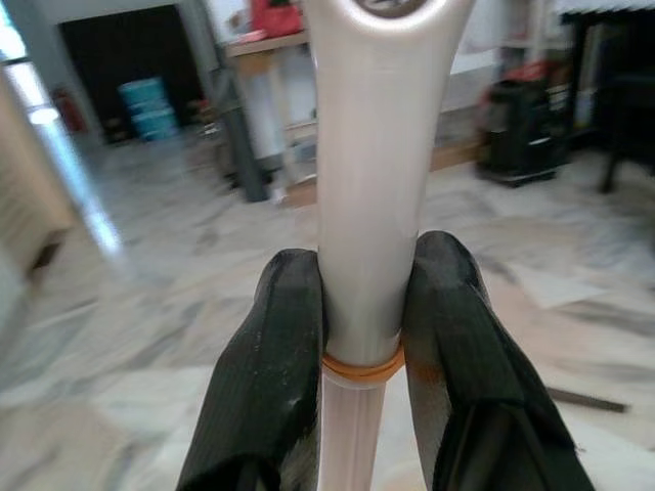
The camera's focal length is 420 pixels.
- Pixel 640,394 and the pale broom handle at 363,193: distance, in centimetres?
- My estimate is 102.9 centimetres.
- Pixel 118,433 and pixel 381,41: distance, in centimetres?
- My estimate is 108.9 centimetres.
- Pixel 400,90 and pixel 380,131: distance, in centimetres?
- My estimate is 0.7 centimetres.
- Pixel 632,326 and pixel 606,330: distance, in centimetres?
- My estimate is 6.2 centimetres.
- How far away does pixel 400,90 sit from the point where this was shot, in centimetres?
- The camera is 6.4 centimetres from pixel 400,90.
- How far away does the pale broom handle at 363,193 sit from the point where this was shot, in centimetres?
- 7.2 centimetres from the camera.
